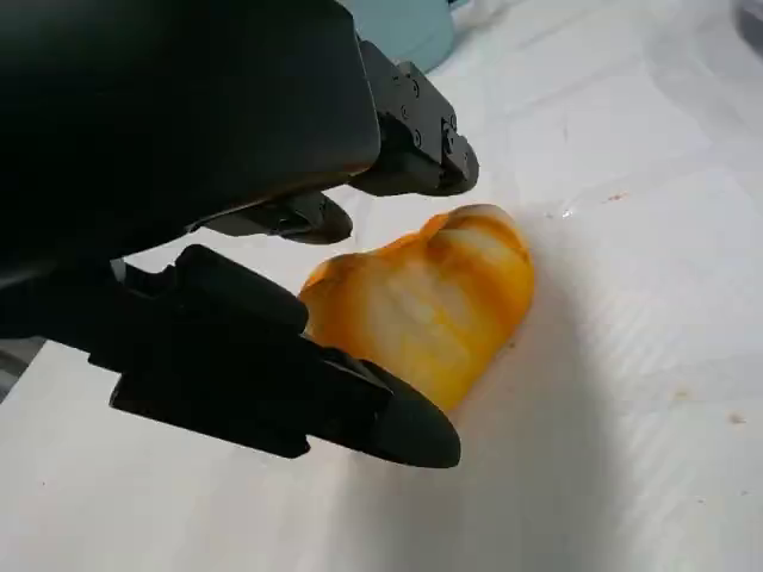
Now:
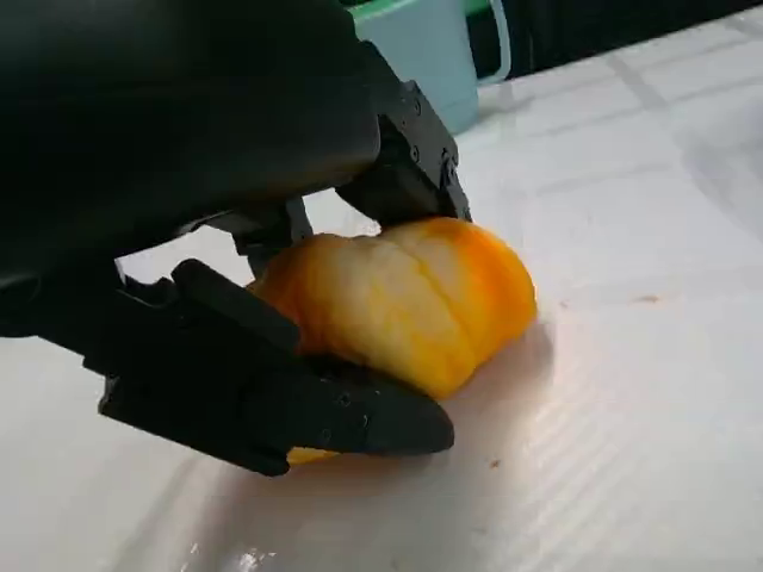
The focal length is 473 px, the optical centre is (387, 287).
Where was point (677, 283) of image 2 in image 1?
[637, 177]
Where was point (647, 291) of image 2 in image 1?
[615, 189]
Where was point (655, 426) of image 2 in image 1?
[621, 294]
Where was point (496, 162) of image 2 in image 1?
[480, 87]
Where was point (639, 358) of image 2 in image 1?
[610, 245]
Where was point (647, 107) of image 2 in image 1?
[612, 0]
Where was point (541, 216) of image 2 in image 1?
[525, 135]
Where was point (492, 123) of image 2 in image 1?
[471, 41]
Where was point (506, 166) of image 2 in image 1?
[489, 89]
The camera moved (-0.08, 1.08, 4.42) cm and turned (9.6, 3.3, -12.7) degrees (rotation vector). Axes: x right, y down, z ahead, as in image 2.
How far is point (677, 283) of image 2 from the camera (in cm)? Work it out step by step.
In image 1: (637, 177)
Lens distortion: small
Corrected for the turn = (637, 177) rotated by (-9.6, -3.3, 12.7) degrees = (609, 311)
Shift in x = 609 - 677 = -68 px
Pixels from centre = 609 - 387 = 222 px
Depth = (focal length × move right - pixels from centre × move ahead) / shift = (473 × (-0.08) - 222 × 4.42) / (-68) = (-37.84 - 981.24) / (-68) = -1019.08 / (-68) = 15.0 cm
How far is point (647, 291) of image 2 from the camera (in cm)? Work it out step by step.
In image 1: (615, 189)
Lens distortion: small
Corrected for the turn = (615, 189) rotated by (-9.6, -3.3, 12.7) degrees = (587, 318)
Shift in x = 587 - 647 = -60 px
Pixels from centre = 587 - 387 = 200 px
Depth = (focal length × move right - pixels from centre × move ahead) / shift = (473 × (-0.08) - 200 × 4.42) / (-60) = (-37.84 - 884) / (-60) = -921.84 / (-60) = 15.4 cm
